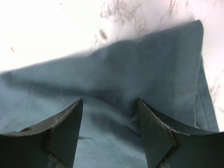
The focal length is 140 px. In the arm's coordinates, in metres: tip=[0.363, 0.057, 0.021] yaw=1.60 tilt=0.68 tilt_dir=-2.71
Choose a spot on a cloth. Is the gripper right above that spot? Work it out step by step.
Cloth: pixel (157, 70)
Where the gripper would land: (112, 100)
Offset right in the picture ≈ 0.047 m
Offset up in the picture ≈ 0.038 m
Picture right, in the arm's axes = (cos(yaw), sin(yaw)) = (cos(1.60), sin(1.60)) = (-0.029, 1.000)
Picture up, in the arm's axes = (-sin(yaw), cos(yaw)) = (-1.000, -0.029)
Move = offset right × picture right + offset up × picture up = 0.047 × (-0.029, 1.000) + 0.038 × (-1.000, -0.029) = (-0.039, 0.046) m
Target = tip + move = (0.363, 0.057) + (-0.039, 0.046) = (0.324, 0.103) m
Distance to move = √((-0.039)² + 0.046²) = 0.060 m
Lined up (within 0.02 m)? 0.060 ≥ 0.02, so no
